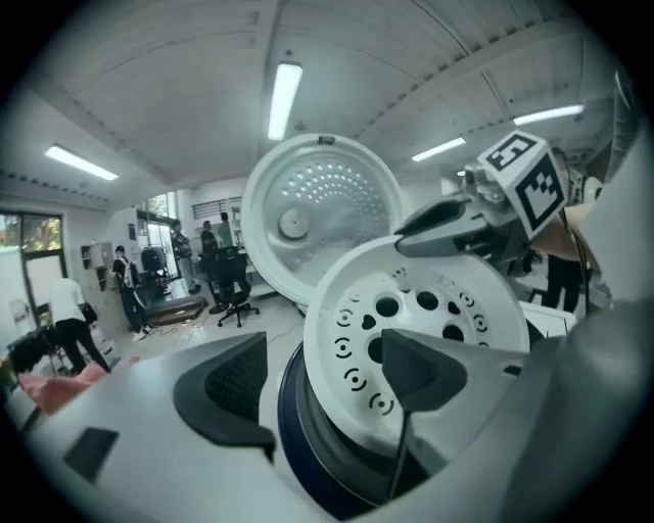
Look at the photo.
**Question:** Which is at less depth: the spot at <433, 187> or the spot at <302, 288>?
**Answer:** The spot at <302, 288>

**Question:** Is the spot at <245, 319> further away from the camera than the spot at <263, 194>? Answer yes or no.
**Answer:** Yes

**Question:** Tell me if the spot at <346, 127> is farther away than the spot at <226, 272>. Answer yes or no.
**Answer:** Yes

